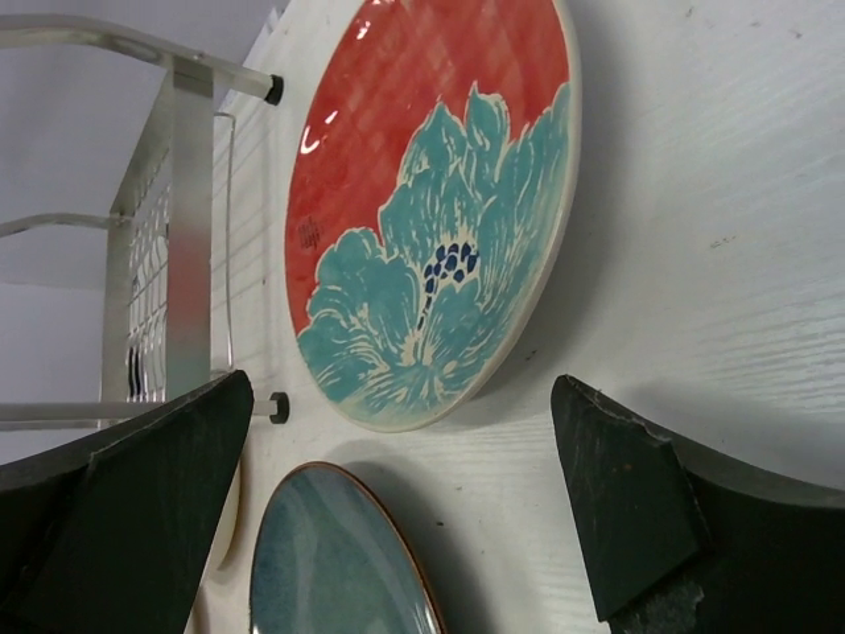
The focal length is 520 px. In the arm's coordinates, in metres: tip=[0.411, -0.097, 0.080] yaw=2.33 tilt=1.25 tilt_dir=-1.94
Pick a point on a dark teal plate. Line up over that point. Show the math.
Dark teal plate: pixel (337, 555)
Where the gripper would land: (497, 385)
Gap right in the picture ≈ -0.143 m
Gap up in the picture ≈ -0.092 m
Picture right, in the arm's axes = (cos(yaw), sin(yaw)) = (cos(2.33), sin(2.33)) = (-0.688, 0.725)
Picture up, in the arm's axes = (-sin(yaw), cos(yaw)) = (-0.725, -0.688)
Move = gap right × picture right + gap up × picture up = -0.143 × (-0.688, 0.725) + (-0.092) × (-0.725, -0.688) = (0.165, -0.040) m
New position = tip + move = (0.411, -0.097) + (0.165, -0.040) = (0.576, -0.137) m
Distance to move = √(0.165² + (-0.040)²) = 0.170 m
Lined up already (within 0.02 m)? 0.170 ≥ 0.02, so no
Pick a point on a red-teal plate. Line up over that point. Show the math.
Red-teal plate: pixel (436, 198)
Where the gripper would land: (497, 385)
Gap right in the picture ≈ -0.050 m
Gap up in the picture ≈ 0.085 m
Picture right, in the arm's axes = (cos(yaw), sin(yaw)) = (cos(2.33), sin(2.33)) = (-0.688, 0.725)
Picture up, in the arm's axes = (-sin(yaw), cos(yaw)) = (-0.725, -0.688)
Move = gap right × picture right + gap up × picture up = -0.050 × (-0.688, 0.725) + 0.085 × (-0.725, -0.688) = (-0.027, -0.095) m
New position = tip + move = (0.411, -0.097) + (-0.027, -0.095) = (0.384, -0.192) m
Distance to move = √((-0.027)² + (-0.095)²) = 0.099 m
Lined up already (within 0.02 m)? 0.099 ≥ 0.02, so no
